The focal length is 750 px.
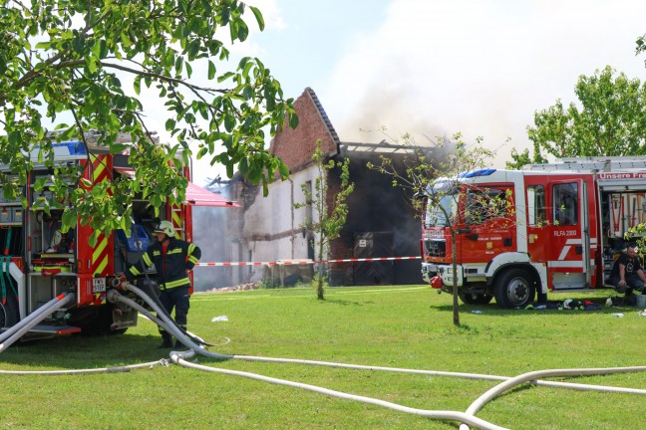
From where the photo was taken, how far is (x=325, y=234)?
749 inches

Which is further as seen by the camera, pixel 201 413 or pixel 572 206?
pixel 572 206

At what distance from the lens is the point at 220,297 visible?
19297mm

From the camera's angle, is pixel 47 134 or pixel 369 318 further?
pixel 369 318

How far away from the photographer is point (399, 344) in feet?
31.5

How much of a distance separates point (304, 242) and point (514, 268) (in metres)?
15.5

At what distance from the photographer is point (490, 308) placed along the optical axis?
47.8ft

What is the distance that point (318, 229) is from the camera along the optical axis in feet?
64.1

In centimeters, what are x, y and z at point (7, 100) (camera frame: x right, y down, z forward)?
(-196, -71, 466)

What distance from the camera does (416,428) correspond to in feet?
17.3

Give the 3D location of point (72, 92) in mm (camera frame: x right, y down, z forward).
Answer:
(-1383, -679, 4145)

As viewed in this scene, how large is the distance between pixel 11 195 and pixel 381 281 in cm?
2177

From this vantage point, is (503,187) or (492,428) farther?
(503,187)

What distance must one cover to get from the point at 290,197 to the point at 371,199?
4.48 meters

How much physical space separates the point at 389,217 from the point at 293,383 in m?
21.5

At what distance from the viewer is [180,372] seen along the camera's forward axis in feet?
25.7

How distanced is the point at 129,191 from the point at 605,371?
4914 millimetres

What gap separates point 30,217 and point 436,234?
7.61 metres

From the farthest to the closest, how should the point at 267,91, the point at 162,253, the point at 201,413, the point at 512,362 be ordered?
1. the point at 162,253
2. the point at 512,362
3. the point at 201,413
4. the point at 267,91

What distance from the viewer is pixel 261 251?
34.1 metres

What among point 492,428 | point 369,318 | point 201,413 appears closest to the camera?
point 492,428

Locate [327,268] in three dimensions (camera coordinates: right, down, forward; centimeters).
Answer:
(15, 183, 2577)

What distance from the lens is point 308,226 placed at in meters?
19.9
